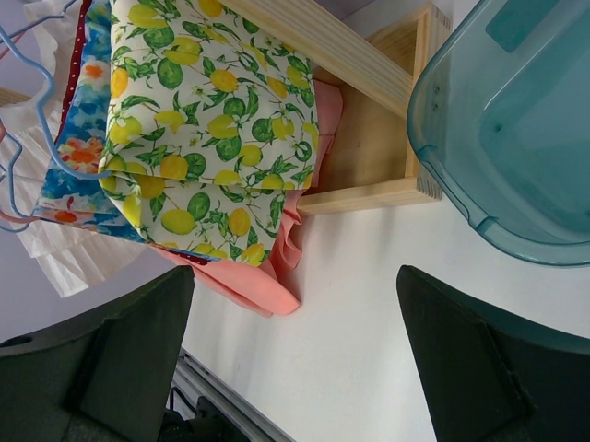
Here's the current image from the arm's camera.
Query: Could you check if point (x=563, y=312) is closer to the camera than 20 inches? Answer in JSON.
Result: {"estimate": true}
Query: Is the bin at (x=516, y=121) nearer than 20 inches to the camera or not? Answer in JSON.
Result: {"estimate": true}
Query: Depth estimate for point (x=342, y=168), please. [inches] Answer in JSON.
Result: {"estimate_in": 21.8}
Query: Check whether the distance from the camera to point (x=562, y=121) exceeds 20 inches. Answer in JSON.
Result: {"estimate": false}
Query: which is deeper point (x=412, y=191) or point (x=82, y=78)
Answer in JSON.
Result: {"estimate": "point (x=412, y=191)"}
Query: Need depth of point (x=58, y=307) from the camera. [inches] Answer in JSON.
Result: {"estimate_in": 30.3}
Query: Camera-to-point (x=568, y=306) range? [inches] Answer in JSON.
Result: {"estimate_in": 11.9}
